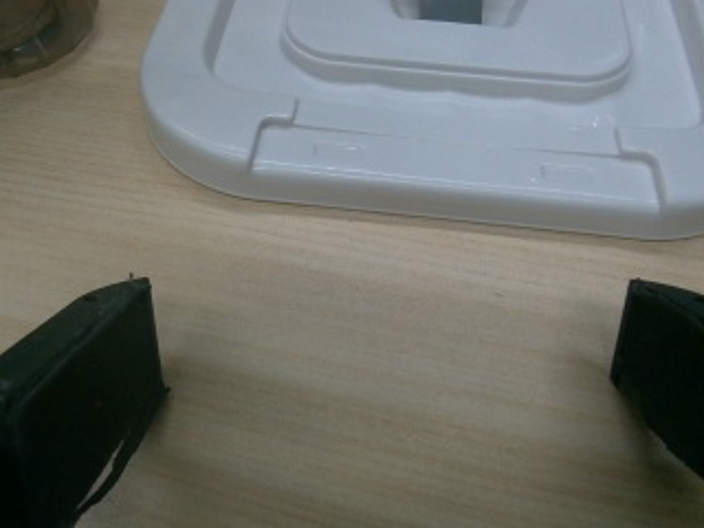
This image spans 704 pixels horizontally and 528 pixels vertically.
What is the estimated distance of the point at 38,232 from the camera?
0.365 ft

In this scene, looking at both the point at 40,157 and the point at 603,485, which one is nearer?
the point at 603,485

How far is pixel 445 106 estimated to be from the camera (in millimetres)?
124

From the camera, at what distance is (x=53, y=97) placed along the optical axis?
0.134 meters

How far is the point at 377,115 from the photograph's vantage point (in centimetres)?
11.9

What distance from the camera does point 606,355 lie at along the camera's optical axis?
9.8cm

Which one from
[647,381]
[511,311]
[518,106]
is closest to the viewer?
[647,381]

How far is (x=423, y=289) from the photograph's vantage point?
4.13 inches

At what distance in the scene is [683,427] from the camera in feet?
0.237

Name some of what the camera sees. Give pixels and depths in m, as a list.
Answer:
- desk (372,287): 0.105 m
- white lid (471,133): 0.119 m

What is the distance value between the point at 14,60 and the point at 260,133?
8.3cm

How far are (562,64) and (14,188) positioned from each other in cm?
14.3

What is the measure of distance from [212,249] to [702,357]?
0.093 metres

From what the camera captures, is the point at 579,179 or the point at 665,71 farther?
the point at 665,71

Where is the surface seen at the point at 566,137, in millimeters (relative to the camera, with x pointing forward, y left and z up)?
(116, -52, 31)

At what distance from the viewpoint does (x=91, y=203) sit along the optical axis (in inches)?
4.54

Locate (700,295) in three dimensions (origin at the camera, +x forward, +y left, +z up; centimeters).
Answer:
(7.5, -5.5, -0.5)

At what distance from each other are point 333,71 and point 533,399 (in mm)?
93
